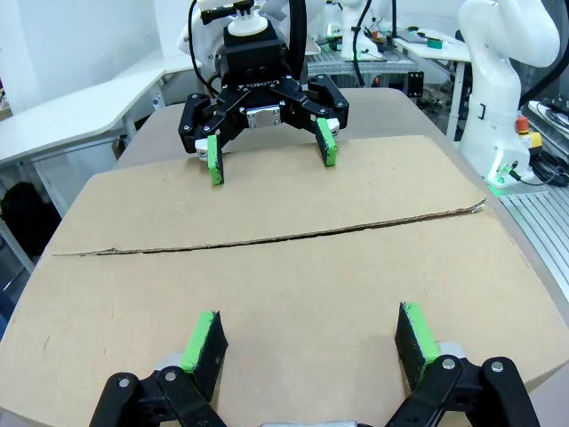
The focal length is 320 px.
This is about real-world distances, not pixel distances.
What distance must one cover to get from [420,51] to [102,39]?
1978 millimetres

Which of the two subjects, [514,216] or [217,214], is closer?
[217,214]

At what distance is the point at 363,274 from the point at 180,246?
0.12 m

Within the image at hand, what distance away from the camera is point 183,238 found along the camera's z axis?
21.0 centimetres

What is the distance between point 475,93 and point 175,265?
643 mm

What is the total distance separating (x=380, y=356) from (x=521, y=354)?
74 mm

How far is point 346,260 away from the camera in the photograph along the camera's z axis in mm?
186

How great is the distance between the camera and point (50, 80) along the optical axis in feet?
4.17

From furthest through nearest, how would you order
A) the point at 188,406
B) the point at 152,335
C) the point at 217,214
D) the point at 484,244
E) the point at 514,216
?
the point at 514,216
the point at 217,214
the point at 484,244
the point at 152,335
the point at 188,406

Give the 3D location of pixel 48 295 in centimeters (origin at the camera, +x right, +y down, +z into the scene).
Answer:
(-15.9, 5.2, 17.1)

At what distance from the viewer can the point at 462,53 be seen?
1.44 meters

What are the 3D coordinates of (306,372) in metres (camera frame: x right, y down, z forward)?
(0.009, 0.066, 0.128)

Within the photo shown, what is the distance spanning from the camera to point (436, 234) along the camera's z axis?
195mm

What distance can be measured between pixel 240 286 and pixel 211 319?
48 millimetres

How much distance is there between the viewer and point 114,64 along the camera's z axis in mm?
1883

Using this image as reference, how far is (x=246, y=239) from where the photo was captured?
0.20 meters

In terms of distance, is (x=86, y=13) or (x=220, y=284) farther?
(x=86, y=13)

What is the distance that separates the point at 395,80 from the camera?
6.285ft

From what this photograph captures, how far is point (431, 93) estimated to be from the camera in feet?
9.50

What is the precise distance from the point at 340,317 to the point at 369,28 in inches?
94.45

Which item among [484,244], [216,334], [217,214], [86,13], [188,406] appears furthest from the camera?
[86,13]

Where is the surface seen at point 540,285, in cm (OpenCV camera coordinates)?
(15.6, 4.1, 15.0)

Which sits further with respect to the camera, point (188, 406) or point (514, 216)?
point (514, 216)
